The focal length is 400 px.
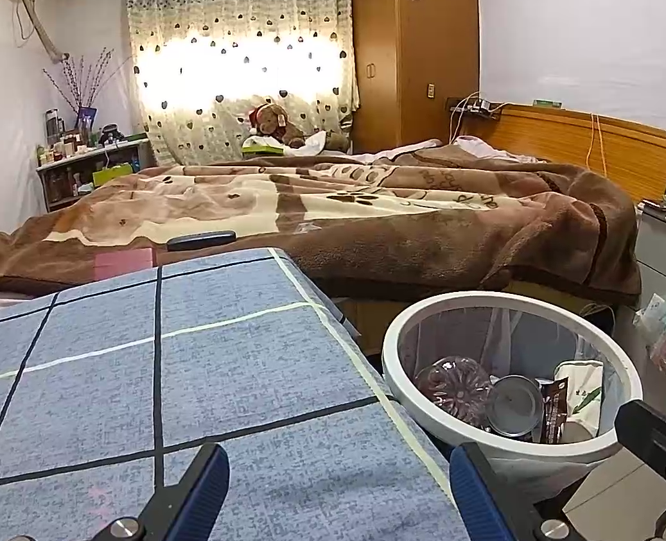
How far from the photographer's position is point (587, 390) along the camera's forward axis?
30.3 centimetres

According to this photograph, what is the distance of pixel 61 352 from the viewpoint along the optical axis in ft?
1.085

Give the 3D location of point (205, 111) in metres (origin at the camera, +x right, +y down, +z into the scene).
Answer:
(-0.856, -1.118, 2.470)

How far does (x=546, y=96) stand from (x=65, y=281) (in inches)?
79.12

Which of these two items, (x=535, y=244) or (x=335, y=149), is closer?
(x=535, y=244)

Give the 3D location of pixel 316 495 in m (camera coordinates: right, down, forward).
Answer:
(-0.009, 0.122, 0.191)

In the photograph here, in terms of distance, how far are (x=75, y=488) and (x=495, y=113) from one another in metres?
2.207

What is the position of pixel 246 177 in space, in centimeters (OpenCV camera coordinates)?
(-30.1, -33.5, 135.0)

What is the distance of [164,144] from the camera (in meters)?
2.406

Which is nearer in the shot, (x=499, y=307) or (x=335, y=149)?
(x=499, y=307)

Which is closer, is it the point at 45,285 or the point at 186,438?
the point at 186,438

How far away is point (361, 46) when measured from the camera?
236.8cm

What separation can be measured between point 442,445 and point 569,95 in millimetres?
1845

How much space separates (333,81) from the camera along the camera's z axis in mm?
2574

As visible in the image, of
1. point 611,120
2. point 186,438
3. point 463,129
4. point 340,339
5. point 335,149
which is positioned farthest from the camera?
point 335,149

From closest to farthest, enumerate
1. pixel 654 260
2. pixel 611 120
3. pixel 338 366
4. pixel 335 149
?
pixel 338 366 → pixel 654 260 → pixel 611 120 → pixel 335 149

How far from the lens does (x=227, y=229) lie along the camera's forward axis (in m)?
0.866

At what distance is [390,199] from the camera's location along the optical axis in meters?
1.042

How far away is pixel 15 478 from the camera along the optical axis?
18.2 cm

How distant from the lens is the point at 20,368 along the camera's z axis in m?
0.306

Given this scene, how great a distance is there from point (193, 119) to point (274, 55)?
0.700 m

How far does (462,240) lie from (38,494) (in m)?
0.800

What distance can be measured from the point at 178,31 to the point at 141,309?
260.3cm
